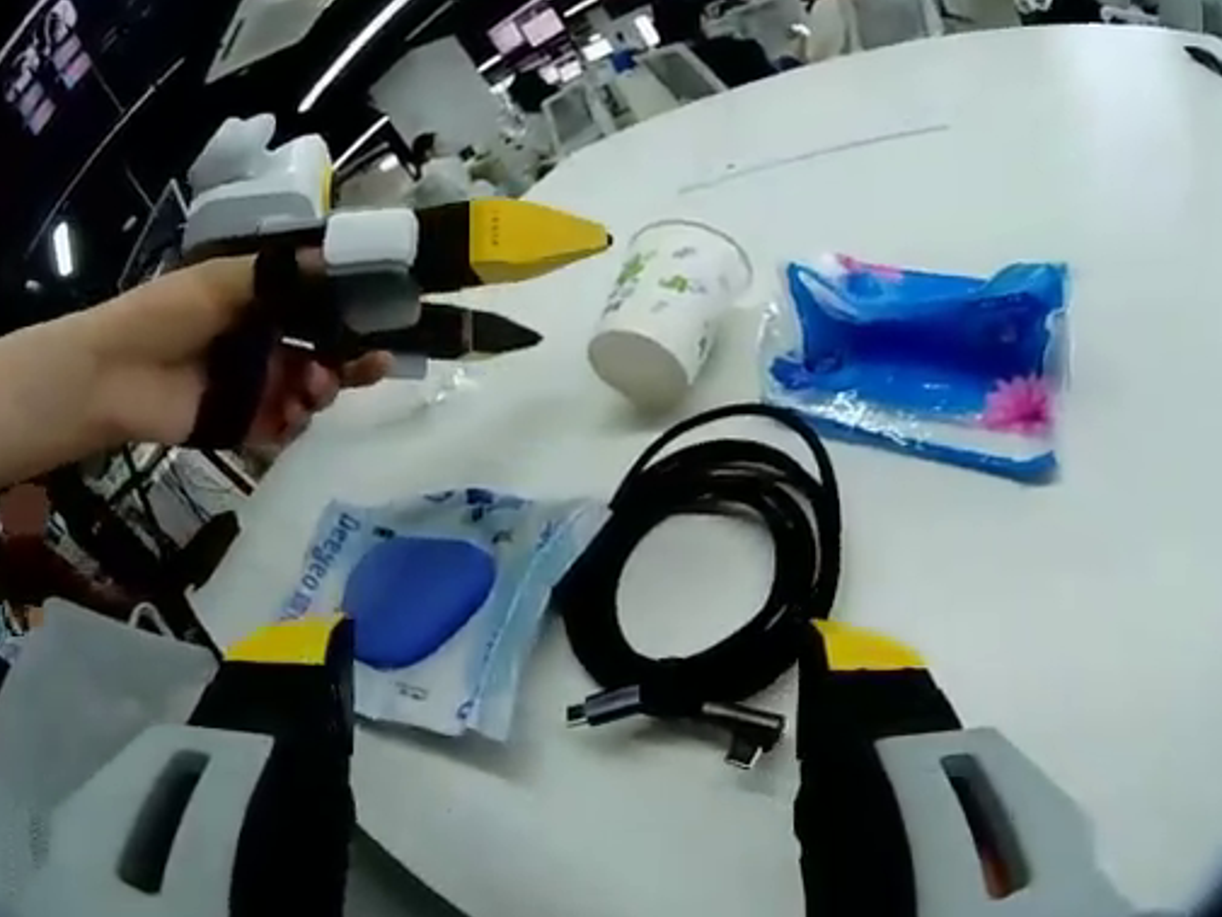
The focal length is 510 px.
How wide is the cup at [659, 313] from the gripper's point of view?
Approximately 5.5 centimeters
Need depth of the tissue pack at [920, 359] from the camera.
Approximately 16.9 centimeters
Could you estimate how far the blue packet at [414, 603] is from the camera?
Approximately 21.6 centimeters
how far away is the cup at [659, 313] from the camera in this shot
Approximately 22.7 centimeters
